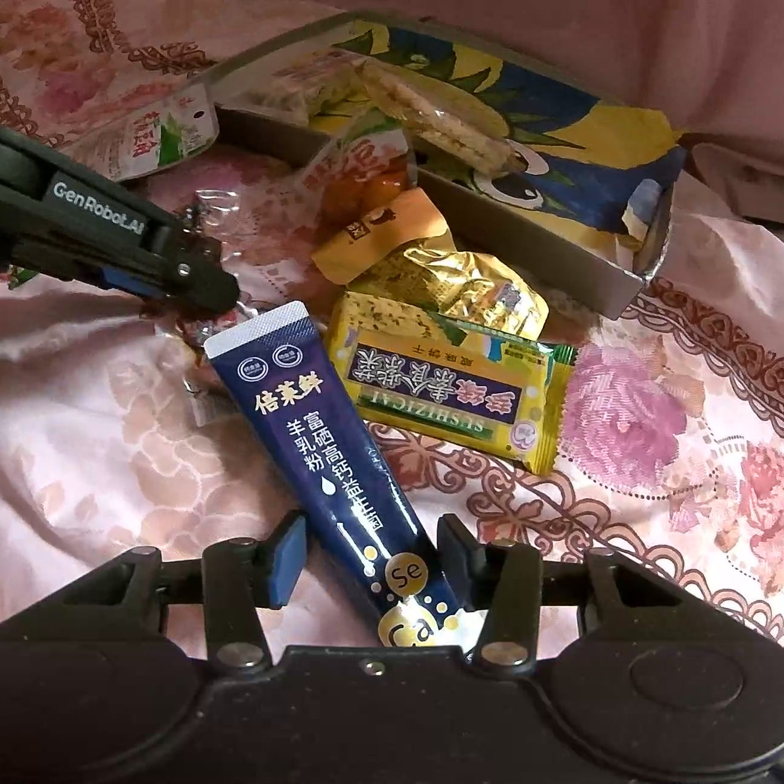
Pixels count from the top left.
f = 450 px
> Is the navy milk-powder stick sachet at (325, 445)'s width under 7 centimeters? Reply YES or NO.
YES
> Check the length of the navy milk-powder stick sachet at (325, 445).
approx. 4.0 inches
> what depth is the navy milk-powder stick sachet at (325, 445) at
approx. 5.5 inches
